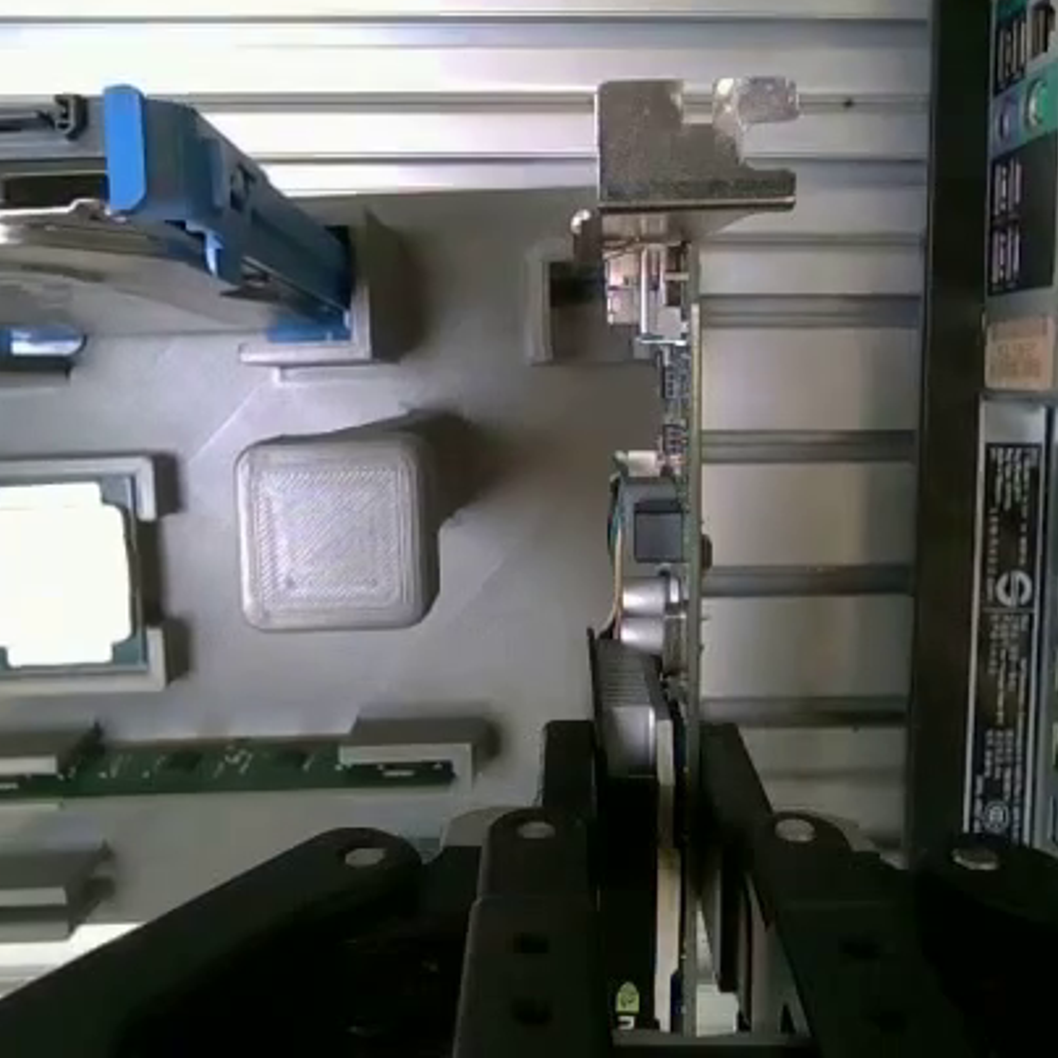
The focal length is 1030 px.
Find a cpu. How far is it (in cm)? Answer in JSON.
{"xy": [56, 572], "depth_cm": 27.8}
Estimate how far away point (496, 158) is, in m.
0.296
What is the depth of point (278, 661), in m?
0.295
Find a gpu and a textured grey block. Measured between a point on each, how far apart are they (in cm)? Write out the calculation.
Gpu: pixel (666, 506), depth ≈ 14.7 cm
Textured grey block: pixel (339, 530), depth ≈ 15.3 cm
Offset in the image plane ≈ 4.8 cm
Depth offset = 15.3 - 14.7 = 0.6 cm
Distance = √(offset in the image plane² + depth offset²) = √(4.8² + 0.6²) = 4.8 cm
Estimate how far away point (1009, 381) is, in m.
0.264
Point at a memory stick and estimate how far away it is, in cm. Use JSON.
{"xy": [200, 766], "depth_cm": 28.4}
